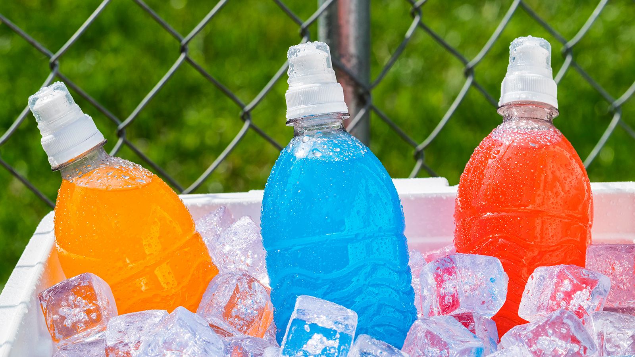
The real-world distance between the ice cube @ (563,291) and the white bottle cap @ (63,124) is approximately 261 millimeters.
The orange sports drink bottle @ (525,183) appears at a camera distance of 546 millimeters.
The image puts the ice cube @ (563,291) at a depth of 526 millimeters.
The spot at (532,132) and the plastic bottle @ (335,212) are 118 millimeters apart.
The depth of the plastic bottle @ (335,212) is 517 millimeters.
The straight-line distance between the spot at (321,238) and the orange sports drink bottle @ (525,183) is 111 millimeters.
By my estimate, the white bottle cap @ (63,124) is 531 millimeters from the camera.
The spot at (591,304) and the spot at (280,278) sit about 155 millimeters from each other.
